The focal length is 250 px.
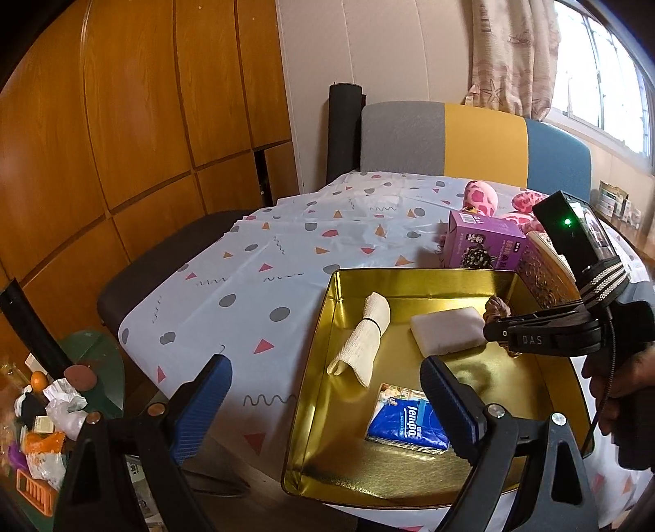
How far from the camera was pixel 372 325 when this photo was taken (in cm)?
26.8

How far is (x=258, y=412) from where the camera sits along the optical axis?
0.236 metres

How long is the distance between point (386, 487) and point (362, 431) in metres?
0.062

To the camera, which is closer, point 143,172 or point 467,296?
point 467,296

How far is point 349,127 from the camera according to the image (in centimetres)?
104.8

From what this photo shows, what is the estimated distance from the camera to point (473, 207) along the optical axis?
0.389 m

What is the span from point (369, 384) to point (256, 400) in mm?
123

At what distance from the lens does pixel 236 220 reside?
2.335ft

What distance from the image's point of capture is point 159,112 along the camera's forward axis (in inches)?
22.44

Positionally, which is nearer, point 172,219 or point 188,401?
point 188,401

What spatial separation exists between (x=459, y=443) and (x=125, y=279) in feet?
2.455

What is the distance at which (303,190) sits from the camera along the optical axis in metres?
1.568

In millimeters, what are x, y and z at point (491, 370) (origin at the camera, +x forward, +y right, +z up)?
(235, 194, -99)

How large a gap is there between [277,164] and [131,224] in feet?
2.912

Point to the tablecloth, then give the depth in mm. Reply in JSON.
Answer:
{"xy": [246, 254], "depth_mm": 525}

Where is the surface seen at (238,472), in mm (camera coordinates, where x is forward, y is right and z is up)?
(676, -311, -662)

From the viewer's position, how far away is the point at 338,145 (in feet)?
3.641

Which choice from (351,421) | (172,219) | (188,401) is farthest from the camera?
(172,219)
